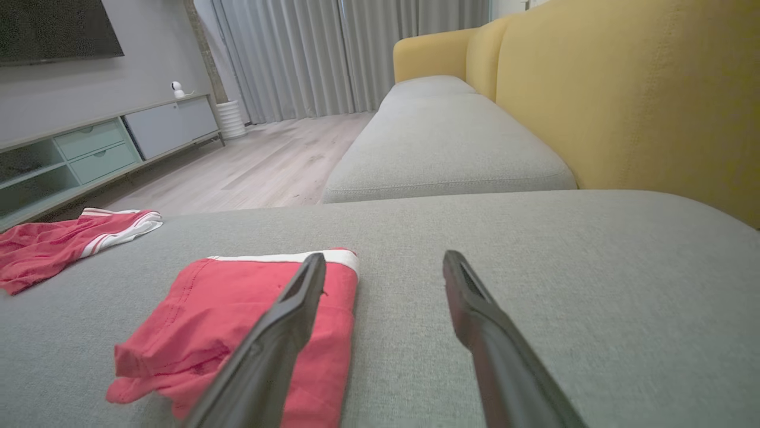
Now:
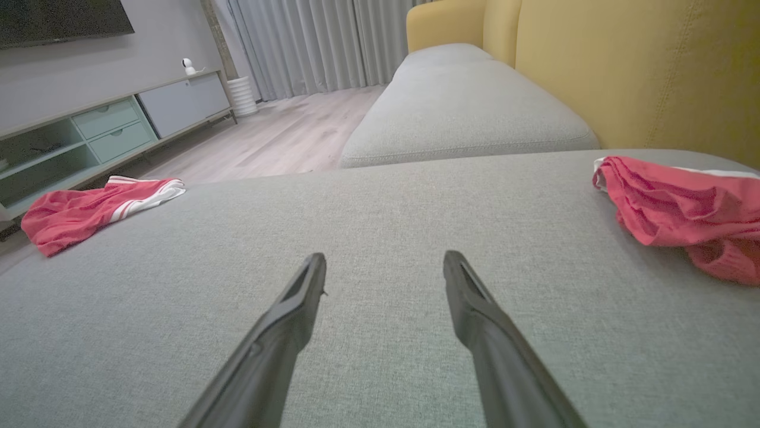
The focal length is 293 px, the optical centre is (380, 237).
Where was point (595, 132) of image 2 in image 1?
[571, 169]
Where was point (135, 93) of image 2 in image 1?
[121, 114]
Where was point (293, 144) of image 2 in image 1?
[280, 168]
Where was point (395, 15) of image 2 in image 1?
[382, 46]
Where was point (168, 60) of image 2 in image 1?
[157, 82]
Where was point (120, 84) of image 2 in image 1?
[106, 105]
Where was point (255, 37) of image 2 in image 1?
[246, 63]
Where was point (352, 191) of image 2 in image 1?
[331, 232]
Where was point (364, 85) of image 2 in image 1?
[353, 112]
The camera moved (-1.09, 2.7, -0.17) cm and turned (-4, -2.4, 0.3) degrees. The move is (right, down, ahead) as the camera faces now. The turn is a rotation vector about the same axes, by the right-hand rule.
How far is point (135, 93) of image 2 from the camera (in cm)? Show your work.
In image 1: (121, 114)
Lens distortion: too large to triangulate
Depth ≈ 190.0 cm
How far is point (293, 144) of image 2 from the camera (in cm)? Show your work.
In image 1: (280, 168)
Lens distortion: small
Corrected for the turn = (280, 168) rotated by (4, 2.4, -0.3) degrees = (291, 148)
Parallax in y = 148 − 144 = 4 px, too small to triangulate
Depth ≈ 201.1 cm
